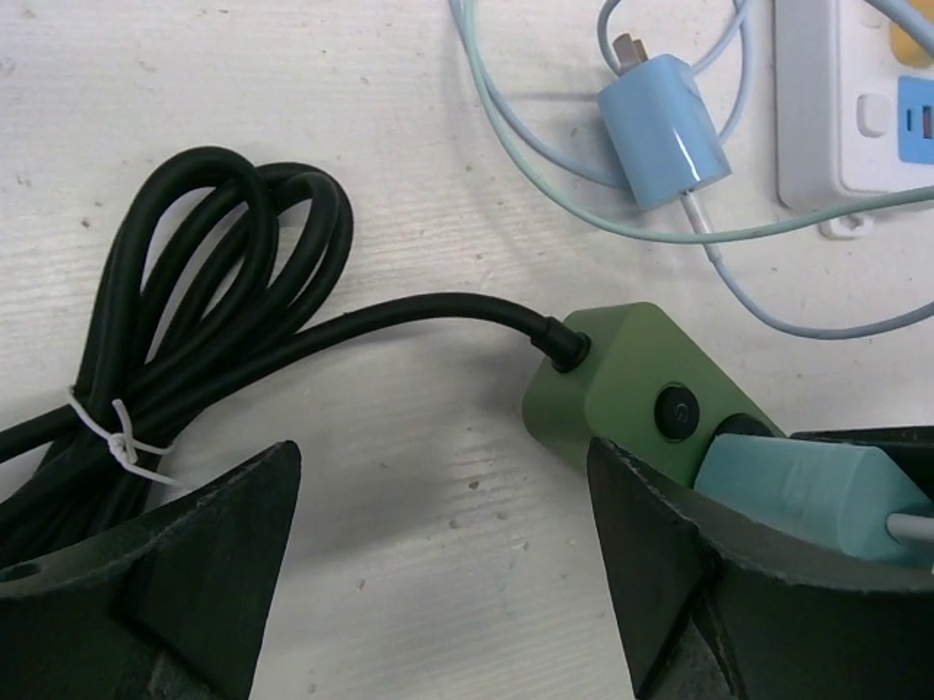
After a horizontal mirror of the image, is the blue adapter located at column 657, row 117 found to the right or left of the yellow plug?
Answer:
Right.
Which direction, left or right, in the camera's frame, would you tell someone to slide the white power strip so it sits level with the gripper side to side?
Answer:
Left.
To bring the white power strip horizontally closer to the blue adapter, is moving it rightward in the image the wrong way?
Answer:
Yes.
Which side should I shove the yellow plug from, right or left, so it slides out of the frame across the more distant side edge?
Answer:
Right.
